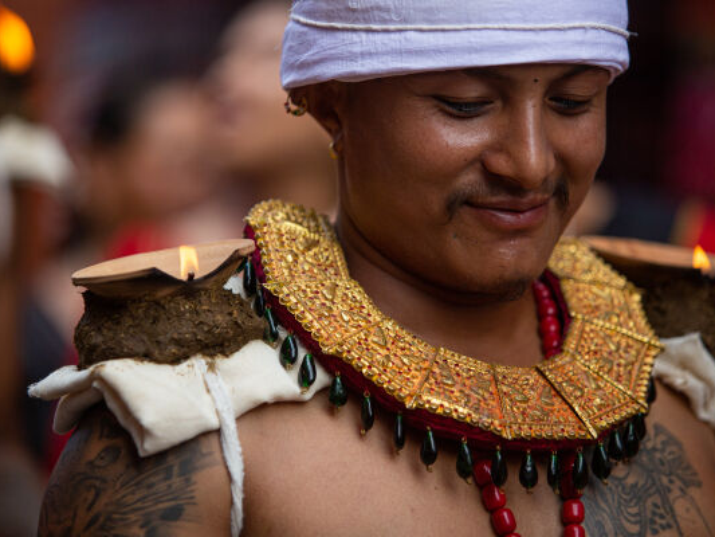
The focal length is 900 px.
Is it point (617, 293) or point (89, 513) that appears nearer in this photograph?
point (89, 513)

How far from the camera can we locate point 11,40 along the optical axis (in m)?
3.46

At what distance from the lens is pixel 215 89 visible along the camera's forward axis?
4.35 meters

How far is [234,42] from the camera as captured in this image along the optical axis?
4267mm

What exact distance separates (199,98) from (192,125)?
25 cm

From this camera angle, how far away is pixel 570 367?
77.7 inches

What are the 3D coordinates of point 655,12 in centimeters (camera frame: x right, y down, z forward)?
(191, -164, 579)

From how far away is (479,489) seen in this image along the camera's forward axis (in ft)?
5.86

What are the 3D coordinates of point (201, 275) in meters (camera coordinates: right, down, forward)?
(-0.29, 0.01, 1.69)

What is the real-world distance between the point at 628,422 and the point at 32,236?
2.68 metres

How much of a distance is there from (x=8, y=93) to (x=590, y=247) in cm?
235

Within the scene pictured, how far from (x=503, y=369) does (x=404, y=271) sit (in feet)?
0.96

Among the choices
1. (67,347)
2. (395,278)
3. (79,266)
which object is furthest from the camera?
(79,266)

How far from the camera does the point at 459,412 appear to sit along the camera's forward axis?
172 centimetres

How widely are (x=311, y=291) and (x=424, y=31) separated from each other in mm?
552

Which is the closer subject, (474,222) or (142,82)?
(474,222)

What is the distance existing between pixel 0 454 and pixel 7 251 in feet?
3.11

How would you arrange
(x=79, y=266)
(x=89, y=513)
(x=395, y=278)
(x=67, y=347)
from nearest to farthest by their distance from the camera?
(x=89, y=513)
(x=395, y=278)
(x=67, y=347)
(x=79, y=266)

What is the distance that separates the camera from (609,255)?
7.68 feet

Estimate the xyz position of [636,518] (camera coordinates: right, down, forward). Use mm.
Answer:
(586, 525, 1892)

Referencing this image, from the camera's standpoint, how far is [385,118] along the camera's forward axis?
176 cm

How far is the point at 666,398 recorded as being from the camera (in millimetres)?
2152
